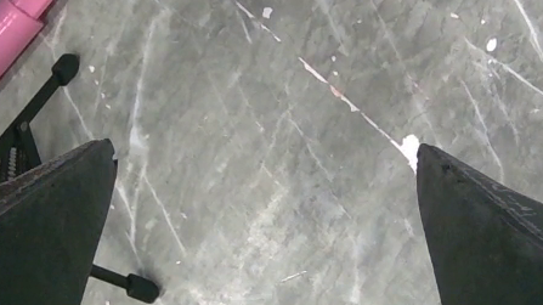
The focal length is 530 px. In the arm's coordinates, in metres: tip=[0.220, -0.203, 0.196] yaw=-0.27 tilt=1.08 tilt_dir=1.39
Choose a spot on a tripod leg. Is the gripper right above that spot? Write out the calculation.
Tripod leg: pixel (140, 287)
Where the gripper would land: (320, 174)
Error right in the image ≈ -0.111 m
Error up in the image ≈ -0.071 m
Image right, in the arm's axes = (cos(yaw), sin(yaw)) = (cos(-0.27), sin(-0.27)) = (0.964, -0.267)
Image up, in the arm's axes = (-sin(yaw), cos(yaw)) = (0.267, 0.964)
Move = error right × image right + error up × image up = -0.111 × (0.964, -0.267) + (-0.071) × (0.267, 0.964) = (-0.126, -0.039) m
New position = tip + move = (0.220, -0.203) + (-0.126, -0.039) = (0.094, -0.242) m
Length of the move = √((-0.126)² + (-0.039)²) = 0.132 m
Lined up (within 0.02 m)? 0.132 ≥ 0.02, so no
